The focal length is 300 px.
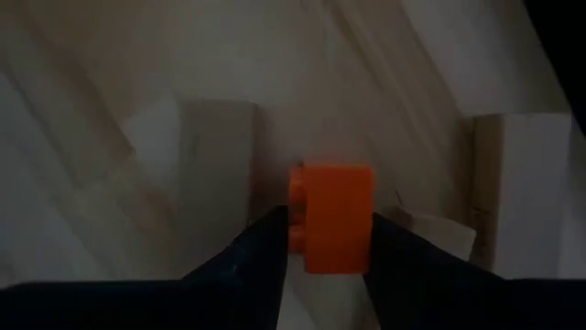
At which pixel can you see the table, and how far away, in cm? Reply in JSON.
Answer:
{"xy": [275, 55], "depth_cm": 11.3}

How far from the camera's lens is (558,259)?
0.367 ft

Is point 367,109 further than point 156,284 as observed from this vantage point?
Yes

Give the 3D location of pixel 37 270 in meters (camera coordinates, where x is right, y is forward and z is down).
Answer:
(-0.103, 0.118, 0.042)

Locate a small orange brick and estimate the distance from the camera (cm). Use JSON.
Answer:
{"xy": [334, 215], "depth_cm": 8.7}

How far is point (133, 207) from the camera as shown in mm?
117

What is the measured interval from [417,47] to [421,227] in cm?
6.8

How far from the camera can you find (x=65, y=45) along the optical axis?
0.111 metres

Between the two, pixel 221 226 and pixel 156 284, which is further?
pixel 221 226

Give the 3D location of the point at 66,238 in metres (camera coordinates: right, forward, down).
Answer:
(-0.091, 0.118, 0.029)

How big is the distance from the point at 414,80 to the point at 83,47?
126 millimetres

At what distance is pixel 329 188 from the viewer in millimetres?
87

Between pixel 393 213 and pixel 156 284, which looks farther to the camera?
pixel 393 213

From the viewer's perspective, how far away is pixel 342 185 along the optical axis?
8.7 cm

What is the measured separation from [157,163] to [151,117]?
1.8cm

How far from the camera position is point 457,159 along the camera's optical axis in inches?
4.65

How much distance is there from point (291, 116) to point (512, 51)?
89mm

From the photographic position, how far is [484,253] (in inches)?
4.45

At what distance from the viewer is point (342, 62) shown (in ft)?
0.373
